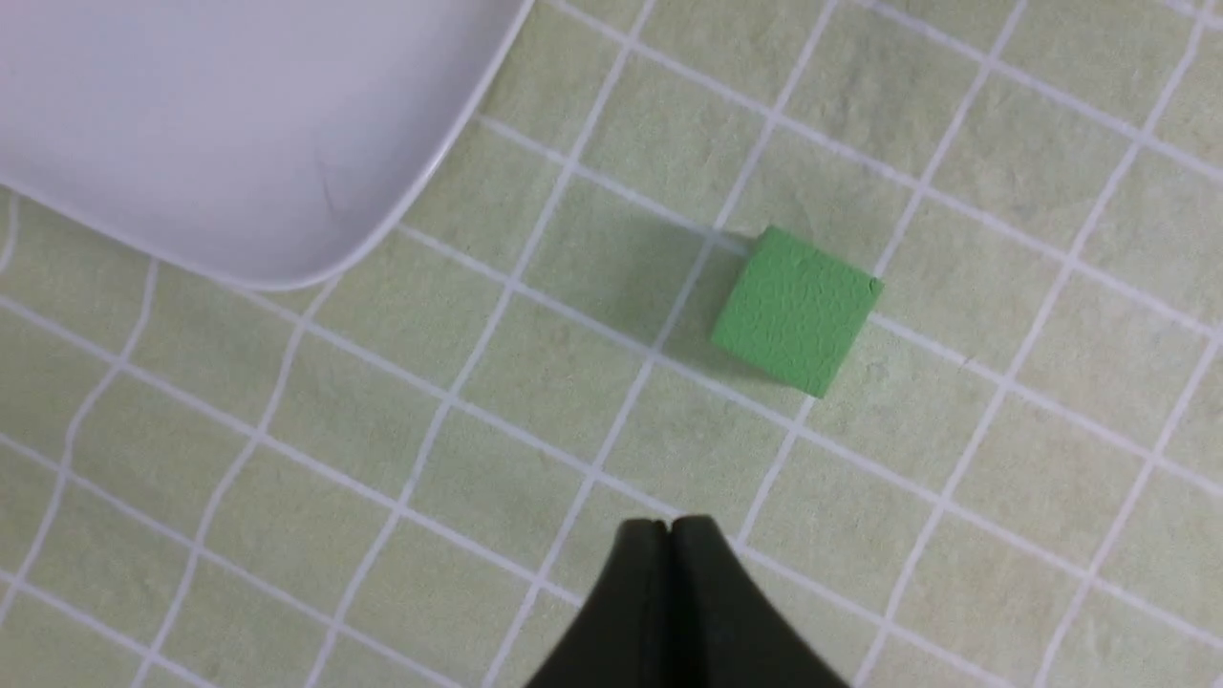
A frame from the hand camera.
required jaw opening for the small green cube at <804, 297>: 3.4 cm
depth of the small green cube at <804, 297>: 22.8 cm
